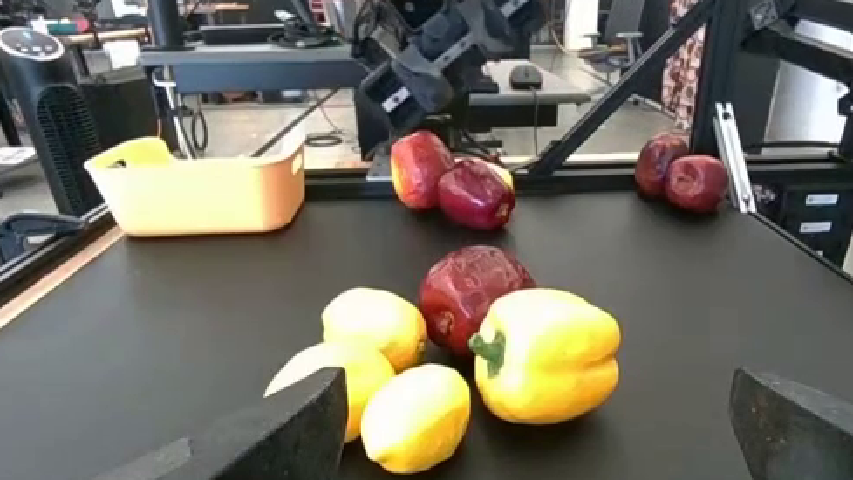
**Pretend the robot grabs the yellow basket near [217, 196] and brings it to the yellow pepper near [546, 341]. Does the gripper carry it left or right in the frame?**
right

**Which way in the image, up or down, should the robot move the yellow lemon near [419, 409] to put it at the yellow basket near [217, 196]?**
up

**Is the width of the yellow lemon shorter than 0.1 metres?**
yes

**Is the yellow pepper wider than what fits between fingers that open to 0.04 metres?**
yes

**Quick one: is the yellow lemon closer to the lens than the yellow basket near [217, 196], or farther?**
closer

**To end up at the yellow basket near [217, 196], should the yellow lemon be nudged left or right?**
left

